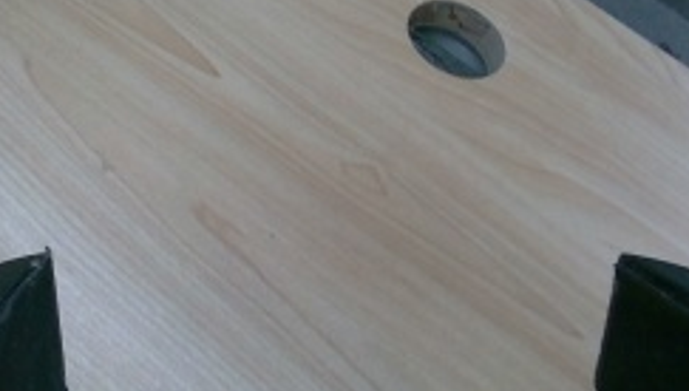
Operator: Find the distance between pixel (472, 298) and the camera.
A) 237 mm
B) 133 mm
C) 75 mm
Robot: A) 237 mm
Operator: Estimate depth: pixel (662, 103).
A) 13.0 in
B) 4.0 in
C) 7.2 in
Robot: A) 13.0 in
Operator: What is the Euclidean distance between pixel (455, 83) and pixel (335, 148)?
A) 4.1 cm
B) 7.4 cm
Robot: B) 7.4 cm
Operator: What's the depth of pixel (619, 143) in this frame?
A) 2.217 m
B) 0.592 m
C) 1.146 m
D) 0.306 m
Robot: D) 0.306 m
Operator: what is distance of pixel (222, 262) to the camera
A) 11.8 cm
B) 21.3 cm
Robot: B) 21.3 cm
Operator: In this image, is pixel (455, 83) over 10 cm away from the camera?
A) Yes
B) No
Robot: A) Yes
